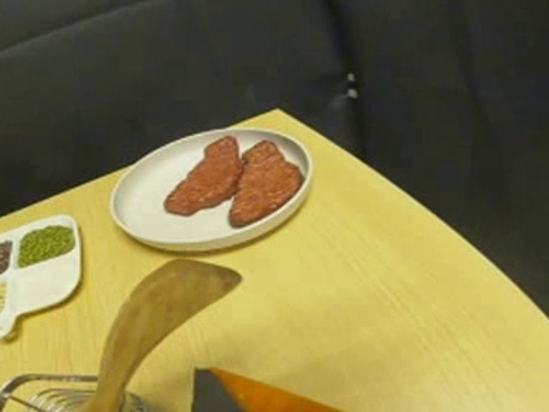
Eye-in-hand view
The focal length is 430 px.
Q: In terms of distance to the camera, which is greater: point (251, 95) or point (275, 371)?
A: point (251, 95)
Q: Let me know the depth of point (238, 34). Answer in cm. Round it. Spell it out.
A: fifty-nine centimetres
Q: Determine the distance from point (295, 401) to point (85, 310). Answer in cm. Round it. Spell it out.
A: twenty-five centimetres
Q: am i right that point (85, 310) is further from camera than point (215, 98)
(Y/N)
A: N
Q: does point (295, 401) sit further than 7.4 centimetres away from the lens
(Y/N)
A: Y
